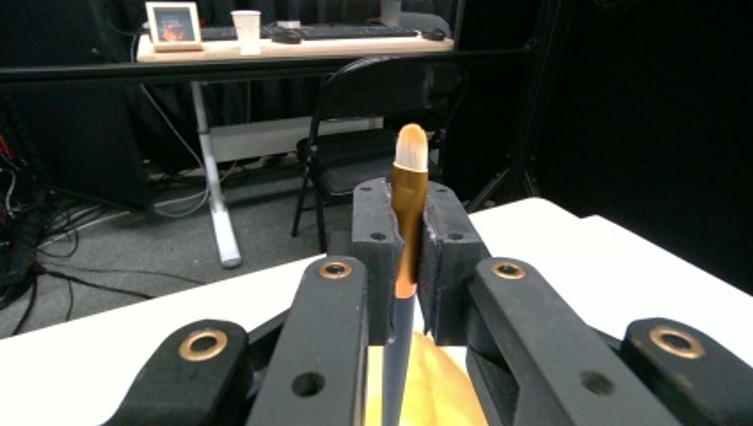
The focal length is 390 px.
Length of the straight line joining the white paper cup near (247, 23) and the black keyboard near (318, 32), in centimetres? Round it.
31 cm.
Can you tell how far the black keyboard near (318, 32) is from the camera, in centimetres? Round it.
133 cm.
